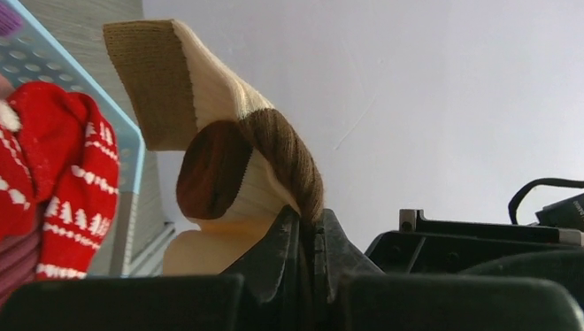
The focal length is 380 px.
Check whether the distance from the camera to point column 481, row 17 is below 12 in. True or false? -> False
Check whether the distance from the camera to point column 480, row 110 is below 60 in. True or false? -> True
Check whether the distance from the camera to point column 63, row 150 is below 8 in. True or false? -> False
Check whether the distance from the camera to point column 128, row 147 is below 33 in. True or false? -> True
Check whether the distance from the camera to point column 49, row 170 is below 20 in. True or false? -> True
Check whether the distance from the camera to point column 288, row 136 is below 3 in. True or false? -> False
